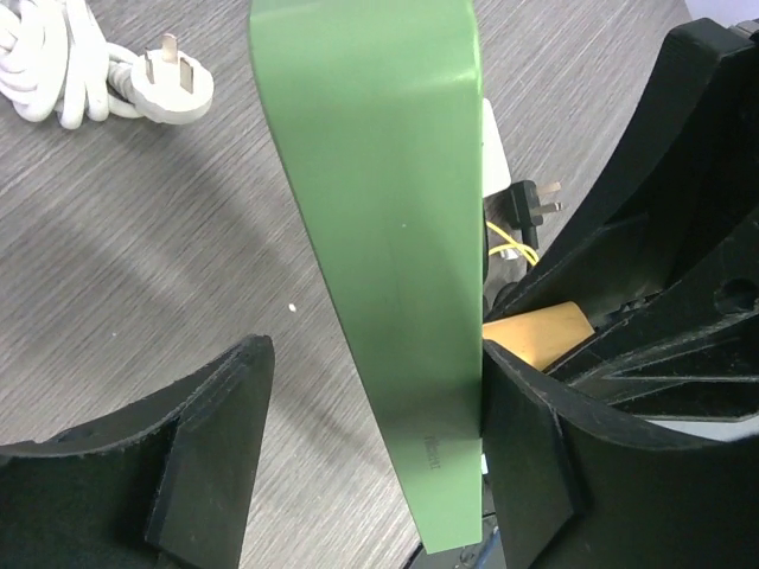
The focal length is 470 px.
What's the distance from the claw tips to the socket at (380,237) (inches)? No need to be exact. 3 in
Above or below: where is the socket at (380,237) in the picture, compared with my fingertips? above
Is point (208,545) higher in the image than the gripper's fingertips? no
